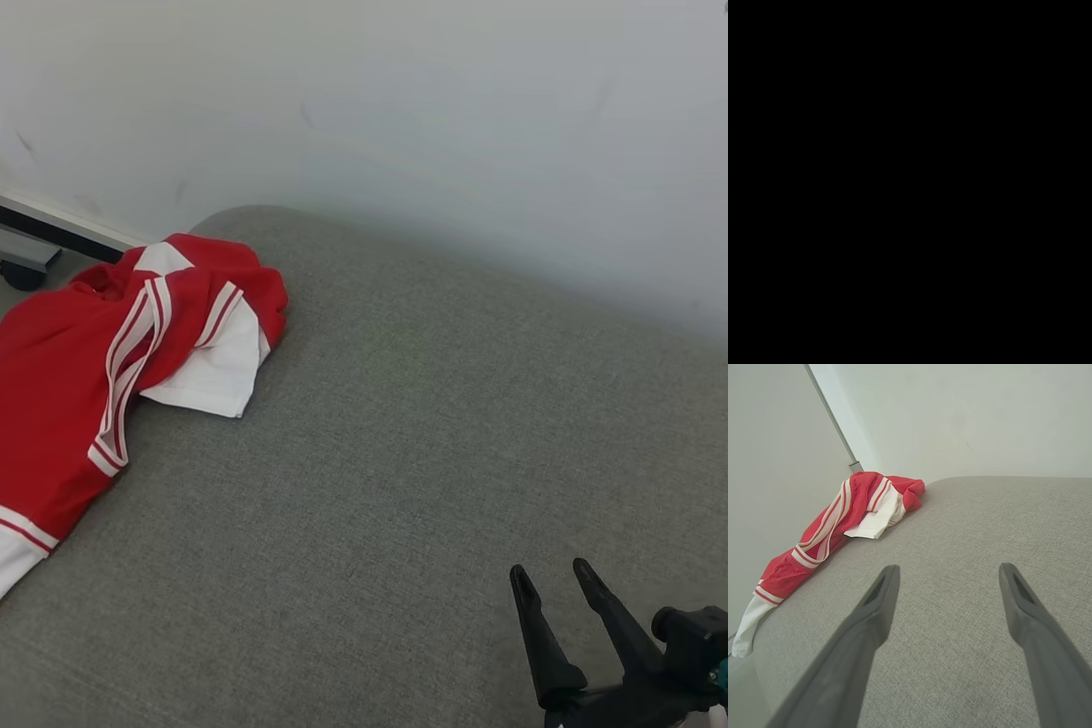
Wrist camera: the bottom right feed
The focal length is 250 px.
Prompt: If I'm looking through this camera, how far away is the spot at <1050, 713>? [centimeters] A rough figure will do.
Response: 5 cm

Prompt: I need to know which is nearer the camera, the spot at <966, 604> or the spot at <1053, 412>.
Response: The spot at <966, 604>

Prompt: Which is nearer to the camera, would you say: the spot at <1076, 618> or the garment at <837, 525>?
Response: The spot at <1076, 618>

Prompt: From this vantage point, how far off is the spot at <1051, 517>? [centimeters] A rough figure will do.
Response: 25 cm

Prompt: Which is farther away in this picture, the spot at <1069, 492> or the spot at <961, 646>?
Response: The spot at <1069, 492>

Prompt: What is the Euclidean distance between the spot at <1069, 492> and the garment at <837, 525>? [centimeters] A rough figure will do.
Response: 36 cm

